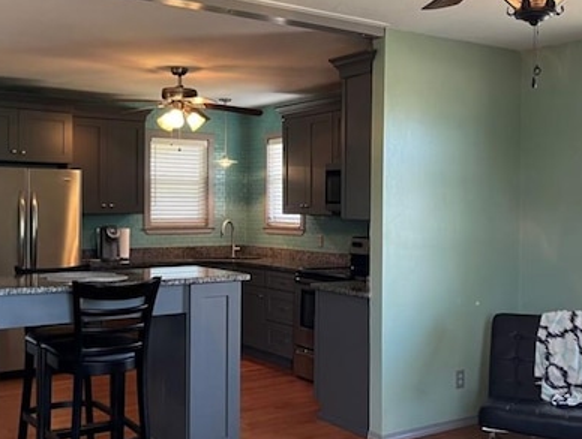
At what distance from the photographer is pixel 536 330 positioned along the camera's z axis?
13.9 ft

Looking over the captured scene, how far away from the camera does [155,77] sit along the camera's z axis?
5.94 metres

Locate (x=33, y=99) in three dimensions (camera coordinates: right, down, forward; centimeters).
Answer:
(-227, -106, 643)

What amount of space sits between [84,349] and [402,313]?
1955mm

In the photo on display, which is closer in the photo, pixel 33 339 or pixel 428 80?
pixel 33 339

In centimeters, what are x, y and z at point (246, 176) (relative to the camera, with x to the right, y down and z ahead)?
(-50, -50, 816)

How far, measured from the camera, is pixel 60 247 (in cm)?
637

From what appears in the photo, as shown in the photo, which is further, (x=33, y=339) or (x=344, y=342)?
(x=344, y=342)

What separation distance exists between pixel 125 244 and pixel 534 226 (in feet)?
13.4

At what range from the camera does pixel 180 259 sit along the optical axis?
770 centimetres

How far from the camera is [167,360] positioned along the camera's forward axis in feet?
13.1

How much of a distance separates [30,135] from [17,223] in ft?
2.71

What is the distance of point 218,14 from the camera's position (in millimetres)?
3917

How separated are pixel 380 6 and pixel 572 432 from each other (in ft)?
8.02

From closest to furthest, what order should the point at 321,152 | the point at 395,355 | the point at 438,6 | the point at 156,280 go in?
the point at 438,6, the point at 156,280, the point at 395,355, the point at 321,152

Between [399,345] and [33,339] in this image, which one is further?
[399,345]

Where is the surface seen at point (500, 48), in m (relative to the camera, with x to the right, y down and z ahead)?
(1.44, -1.17, 4.82)

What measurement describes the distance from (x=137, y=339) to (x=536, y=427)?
2.09 meters

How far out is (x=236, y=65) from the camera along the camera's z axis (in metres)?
5.42

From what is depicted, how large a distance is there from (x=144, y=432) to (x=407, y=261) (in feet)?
6.12

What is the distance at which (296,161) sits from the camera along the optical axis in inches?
270

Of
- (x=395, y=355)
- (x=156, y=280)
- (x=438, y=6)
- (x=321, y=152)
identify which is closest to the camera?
(x=438, y=6)

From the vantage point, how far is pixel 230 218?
813cm
